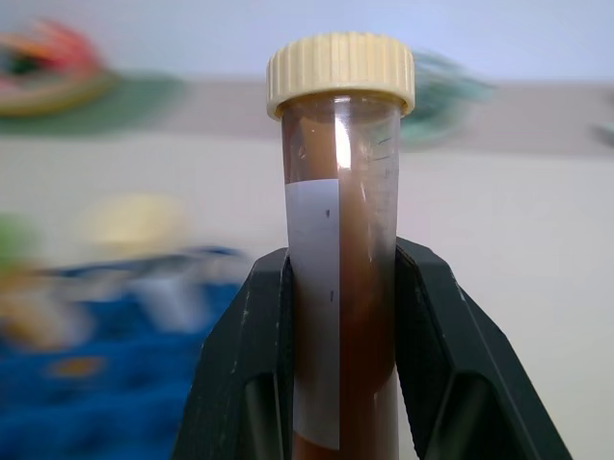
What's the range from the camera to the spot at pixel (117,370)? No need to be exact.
Looks like 0.19 m.

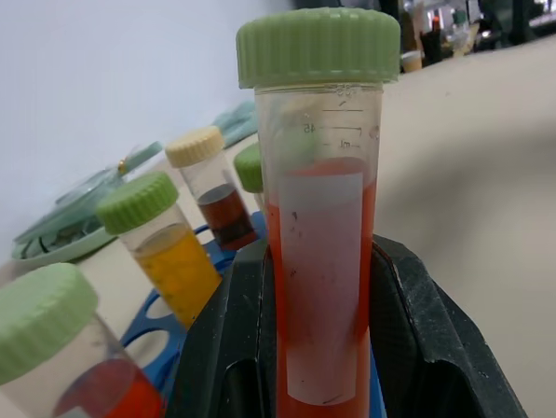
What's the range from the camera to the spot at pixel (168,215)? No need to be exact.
Looks like 0.15 m.

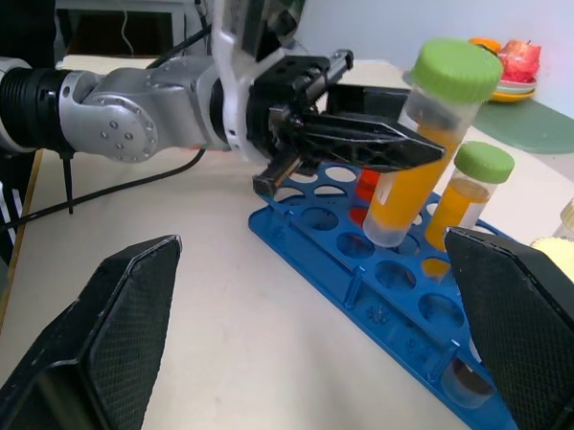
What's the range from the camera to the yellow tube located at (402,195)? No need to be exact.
Looks like 0.23 m.

